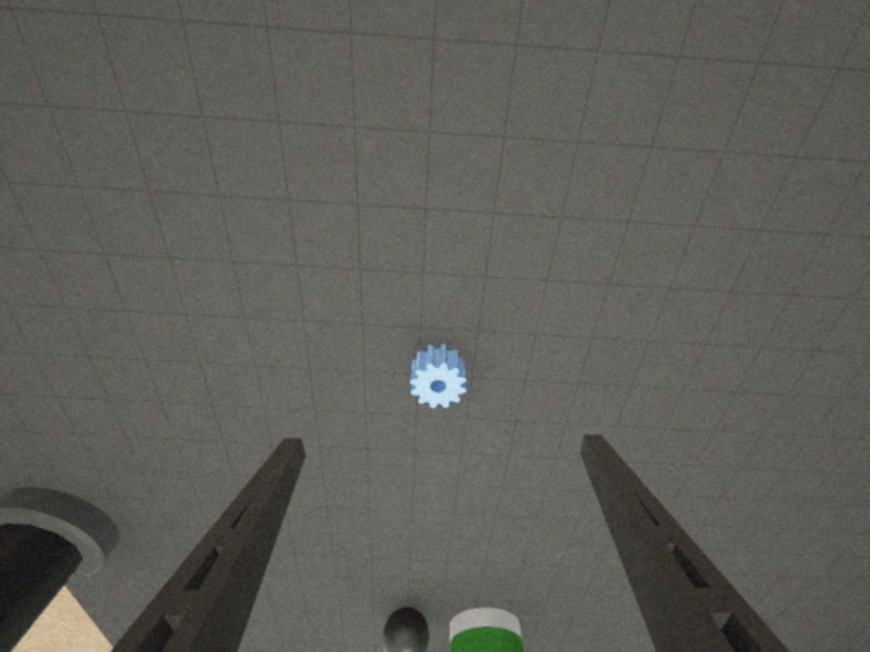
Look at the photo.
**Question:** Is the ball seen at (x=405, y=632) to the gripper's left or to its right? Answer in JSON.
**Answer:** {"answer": "left"}

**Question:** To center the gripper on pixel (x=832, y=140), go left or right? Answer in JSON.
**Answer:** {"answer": "right"}

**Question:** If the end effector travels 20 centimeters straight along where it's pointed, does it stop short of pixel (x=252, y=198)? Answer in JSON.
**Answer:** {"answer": false}

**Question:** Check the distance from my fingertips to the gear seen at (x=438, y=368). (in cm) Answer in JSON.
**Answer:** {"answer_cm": 11.2}

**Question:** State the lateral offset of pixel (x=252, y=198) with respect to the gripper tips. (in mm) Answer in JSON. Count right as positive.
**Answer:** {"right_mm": -89}

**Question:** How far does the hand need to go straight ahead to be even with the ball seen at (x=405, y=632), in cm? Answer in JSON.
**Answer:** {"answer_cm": 10.3}

